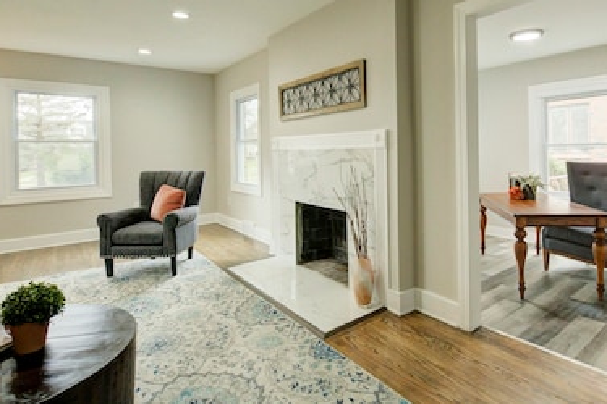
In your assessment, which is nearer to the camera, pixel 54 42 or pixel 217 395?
pixel 217 395

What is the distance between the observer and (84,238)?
5.56m

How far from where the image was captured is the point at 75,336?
1.87 metres

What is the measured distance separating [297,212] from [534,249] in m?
2.79

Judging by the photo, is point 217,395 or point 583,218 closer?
point 217,395

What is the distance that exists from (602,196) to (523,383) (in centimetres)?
245

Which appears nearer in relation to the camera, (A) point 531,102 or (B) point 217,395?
(B) point 217,395

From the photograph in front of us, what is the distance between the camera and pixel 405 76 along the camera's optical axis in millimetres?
2468

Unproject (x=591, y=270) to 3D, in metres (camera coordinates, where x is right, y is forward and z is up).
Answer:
(2.77, 3.25, -0.65)

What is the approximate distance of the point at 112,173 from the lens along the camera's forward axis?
18.3ft

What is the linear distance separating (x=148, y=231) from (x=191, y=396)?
6.85 ft

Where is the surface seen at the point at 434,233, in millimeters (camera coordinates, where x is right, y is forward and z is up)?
(945, 2530, -205)

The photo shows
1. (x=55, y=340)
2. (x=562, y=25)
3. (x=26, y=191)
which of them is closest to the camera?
(x=55, y=340)

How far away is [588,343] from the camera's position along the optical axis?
215cm

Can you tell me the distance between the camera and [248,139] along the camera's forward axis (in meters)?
5.46

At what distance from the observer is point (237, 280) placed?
143 inches

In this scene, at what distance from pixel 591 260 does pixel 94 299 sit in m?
4.06

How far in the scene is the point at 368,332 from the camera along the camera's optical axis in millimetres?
2512

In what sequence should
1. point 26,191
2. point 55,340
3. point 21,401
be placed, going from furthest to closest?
1. point 26,191
2. point 55,340
3. point 21,401

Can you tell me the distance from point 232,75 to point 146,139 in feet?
5.11

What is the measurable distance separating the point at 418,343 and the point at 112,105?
5.08 meters

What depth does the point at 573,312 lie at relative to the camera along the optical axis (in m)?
2.52

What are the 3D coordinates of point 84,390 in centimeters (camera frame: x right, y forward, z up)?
(-72, 153, -63)
